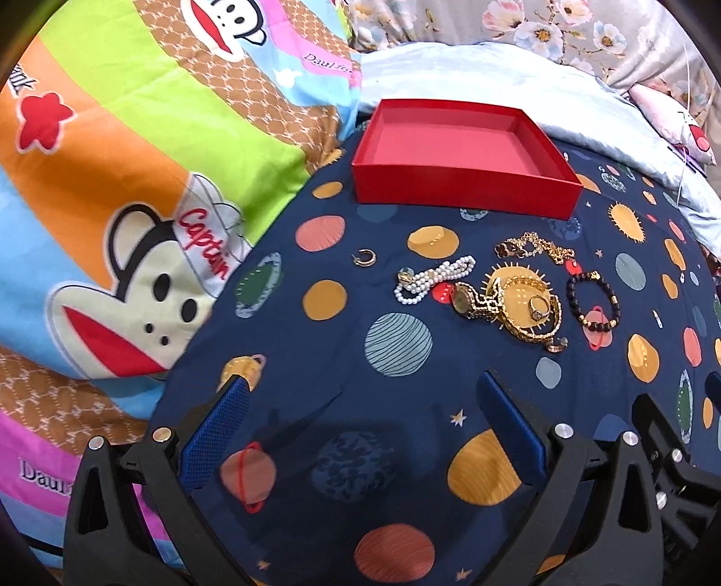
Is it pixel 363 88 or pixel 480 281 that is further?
pixel 363 88

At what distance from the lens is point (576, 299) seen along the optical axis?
0.612ft

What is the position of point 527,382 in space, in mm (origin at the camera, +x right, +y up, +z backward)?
(116, -63, -161)

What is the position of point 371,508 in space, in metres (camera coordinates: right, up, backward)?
(0.006, -0.129, -0.130)

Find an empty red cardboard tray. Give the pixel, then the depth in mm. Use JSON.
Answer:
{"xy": [464, 191], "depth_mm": 246}

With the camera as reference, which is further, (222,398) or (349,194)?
(349,194)

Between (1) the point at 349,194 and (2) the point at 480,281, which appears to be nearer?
(2) the point at 480,281

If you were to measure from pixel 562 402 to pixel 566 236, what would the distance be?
0.171 metres

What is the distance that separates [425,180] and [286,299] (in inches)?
6.64

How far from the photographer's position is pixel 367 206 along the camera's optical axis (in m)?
0.281

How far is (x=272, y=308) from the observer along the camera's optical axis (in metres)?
0.222

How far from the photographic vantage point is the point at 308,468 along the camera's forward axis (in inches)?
5.87

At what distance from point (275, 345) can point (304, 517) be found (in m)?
0.128

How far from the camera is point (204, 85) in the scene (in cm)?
23.7

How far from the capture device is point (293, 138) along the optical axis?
1.087 feet

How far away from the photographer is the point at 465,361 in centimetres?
17.9

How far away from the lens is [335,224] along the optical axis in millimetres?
270

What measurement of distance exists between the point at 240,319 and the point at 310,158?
248 mm
